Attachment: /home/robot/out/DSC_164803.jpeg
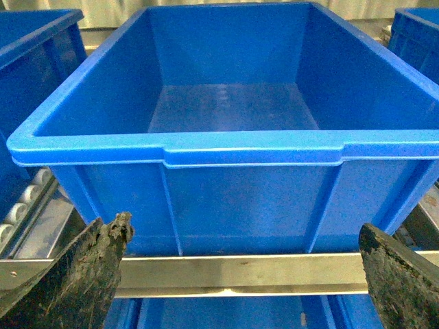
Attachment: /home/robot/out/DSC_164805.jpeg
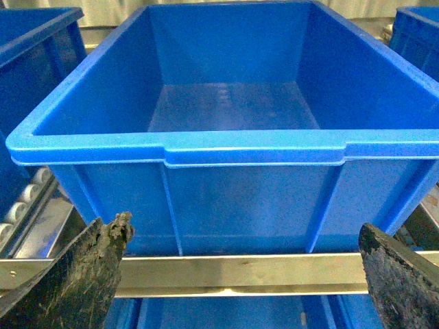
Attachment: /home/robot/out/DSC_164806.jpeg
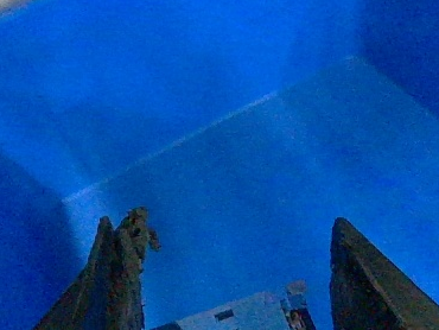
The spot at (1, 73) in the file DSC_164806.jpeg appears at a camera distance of 30.0 centimeters.
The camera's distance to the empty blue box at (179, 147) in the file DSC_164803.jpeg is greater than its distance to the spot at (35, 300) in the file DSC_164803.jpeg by 11.3 centimeters.
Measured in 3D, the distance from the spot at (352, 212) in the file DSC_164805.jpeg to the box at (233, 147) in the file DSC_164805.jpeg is 13.6 centimeters.
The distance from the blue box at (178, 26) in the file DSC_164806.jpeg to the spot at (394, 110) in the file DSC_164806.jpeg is 18.1 centimeters.
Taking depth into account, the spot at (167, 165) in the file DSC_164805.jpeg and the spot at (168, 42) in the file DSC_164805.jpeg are 49.0 centimeters apart.
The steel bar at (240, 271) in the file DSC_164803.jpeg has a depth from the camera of 28.4 centimeters.
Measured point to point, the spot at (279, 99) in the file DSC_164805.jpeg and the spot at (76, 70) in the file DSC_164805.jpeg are 41.0 centimeters apart.
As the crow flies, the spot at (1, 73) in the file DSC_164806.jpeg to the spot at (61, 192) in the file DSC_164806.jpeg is 12.0 centimeters.
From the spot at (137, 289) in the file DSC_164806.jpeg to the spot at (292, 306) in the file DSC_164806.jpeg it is 3.0 centimeters.
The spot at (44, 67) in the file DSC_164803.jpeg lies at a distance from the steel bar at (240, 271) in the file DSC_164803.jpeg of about 46.1 centimeters.
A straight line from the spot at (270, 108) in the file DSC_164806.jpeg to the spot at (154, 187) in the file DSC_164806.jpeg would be 11.9 centimeters long.
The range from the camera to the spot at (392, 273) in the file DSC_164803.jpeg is 8.1 centimeters.
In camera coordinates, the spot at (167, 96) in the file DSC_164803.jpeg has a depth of 60.6 centimeters.
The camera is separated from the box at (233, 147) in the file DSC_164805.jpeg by 17.3 centimeters.
